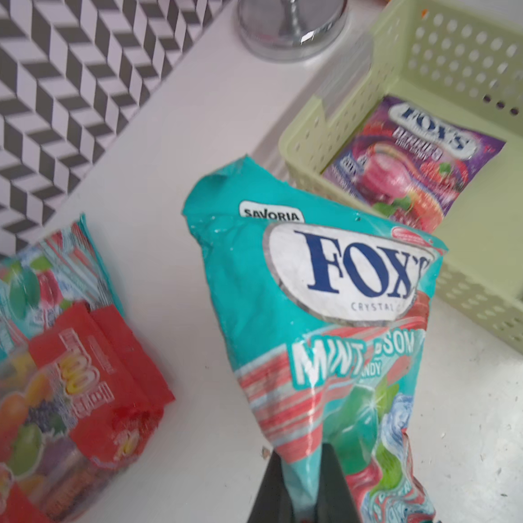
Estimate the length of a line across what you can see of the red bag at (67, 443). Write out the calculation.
Real span ≈ 15.2 cm
Edge pixels: (2, 362), (103, 489)
Span in the image = √((103 − 2)² + (489 − 362)²) = 162 px
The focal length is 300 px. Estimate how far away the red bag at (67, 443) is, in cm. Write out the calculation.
Distance from the camera = focal length × real span / span in the image = 300 × 15.2 / 162 = 28.1 cm
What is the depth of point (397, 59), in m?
0.340
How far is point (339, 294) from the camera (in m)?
0.104
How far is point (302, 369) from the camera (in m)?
0.093
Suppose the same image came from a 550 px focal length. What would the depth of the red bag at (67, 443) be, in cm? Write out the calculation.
Distance from the camera = focal length × real span / span in the image = 550 × 15.2 / 162 = 51.6 cm
